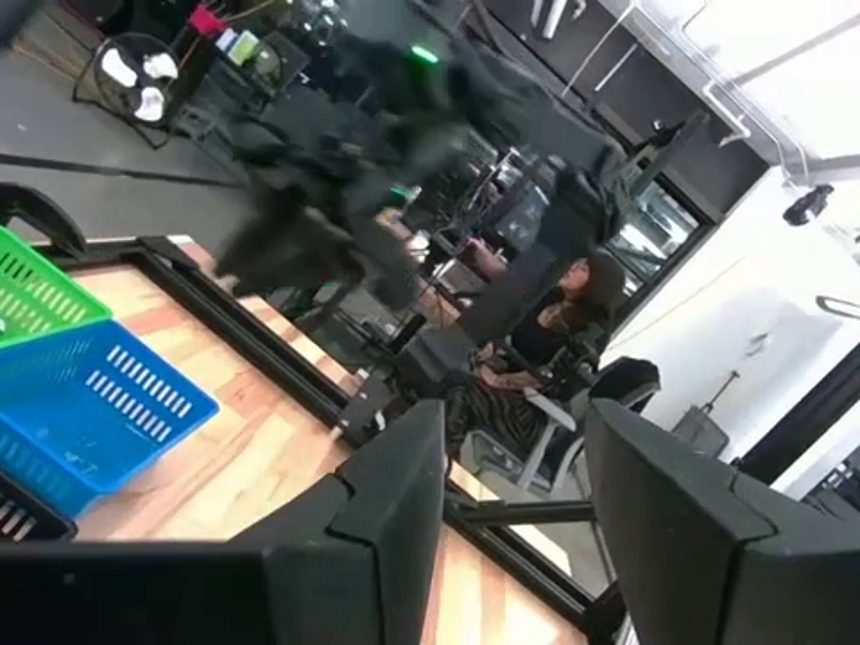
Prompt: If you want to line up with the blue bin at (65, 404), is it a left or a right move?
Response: That's left.

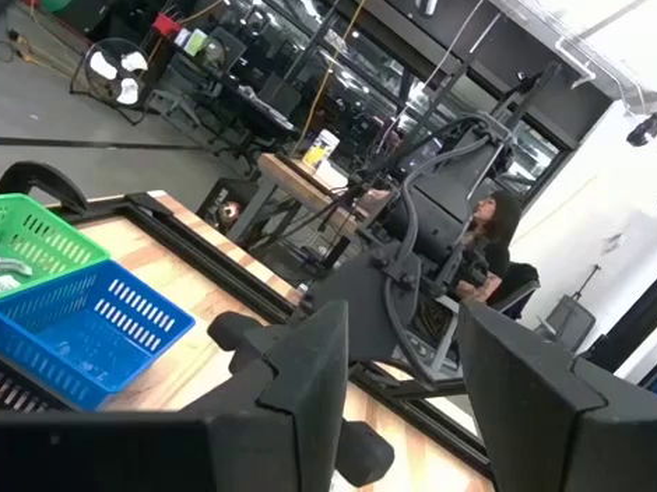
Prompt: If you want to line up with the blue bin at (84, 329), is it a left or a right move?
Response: That's left.

